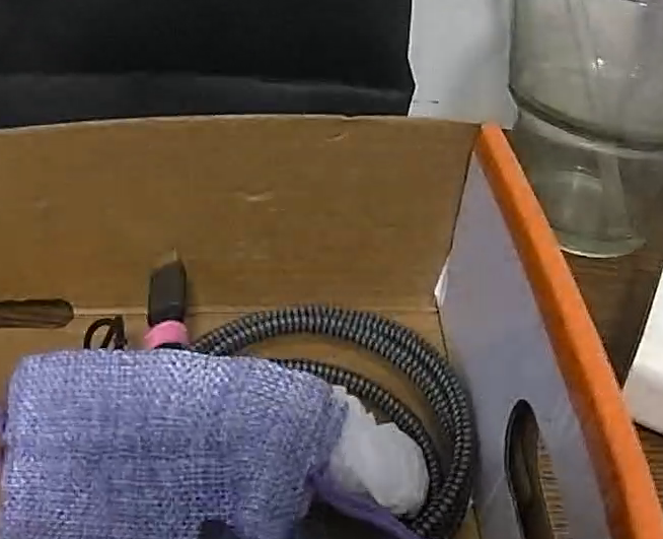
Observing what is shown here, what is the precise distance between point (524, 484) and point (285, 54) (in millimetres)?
156

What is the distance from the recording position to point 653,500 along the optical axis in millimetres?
113

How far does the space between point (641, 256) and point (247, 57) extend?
0.550ft

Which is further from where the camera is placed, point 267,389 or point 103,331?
point 103,331

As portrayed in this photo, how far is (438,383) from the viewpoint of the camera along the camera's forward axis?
21.0 cm

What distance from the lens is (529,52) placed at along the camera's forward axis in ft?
0.834

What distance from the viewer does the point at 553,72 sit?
24.8 centimetres

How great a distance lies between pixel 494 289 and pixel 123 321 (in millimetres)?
120

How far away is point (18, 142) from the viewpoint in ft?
0.690

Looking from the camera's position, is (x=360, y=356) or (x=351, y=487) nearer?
(x=351, y=487)

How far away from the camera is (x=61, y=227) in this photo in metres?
0.227

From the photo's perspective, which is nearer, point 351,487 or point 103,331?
point 351,487

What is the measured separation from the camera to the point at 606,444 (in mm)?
125

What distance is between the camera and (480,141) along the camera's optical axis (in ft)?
0.685

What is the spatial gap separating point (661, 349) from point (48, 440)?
0.171m

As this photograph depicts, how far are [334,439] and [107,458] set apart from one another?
5.3 centimetres

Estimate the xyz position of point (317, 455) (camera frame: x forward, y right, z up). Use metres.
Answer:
(0.165, -0.003, -0.041)

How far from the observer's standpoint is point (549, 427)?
152mm

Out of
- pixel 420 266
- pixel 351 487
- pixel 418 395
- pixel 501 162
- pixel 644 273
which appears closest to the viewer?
pixel 351 487

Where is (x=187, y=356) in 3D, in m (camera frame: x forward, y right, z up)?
(0.182, -0.035, -0.021)

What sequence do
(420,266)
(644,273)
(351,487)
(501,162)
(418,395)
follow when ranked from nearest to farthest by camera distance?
1. (351,487)
2. (501,162)
3. (418,395)
4. (420,266)
5. (644,273)

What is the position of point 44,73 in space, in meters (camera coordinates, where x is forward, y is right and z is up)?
(0.258, -0.104, 0.074)

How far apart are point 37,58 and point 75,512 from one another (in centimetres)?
17.1
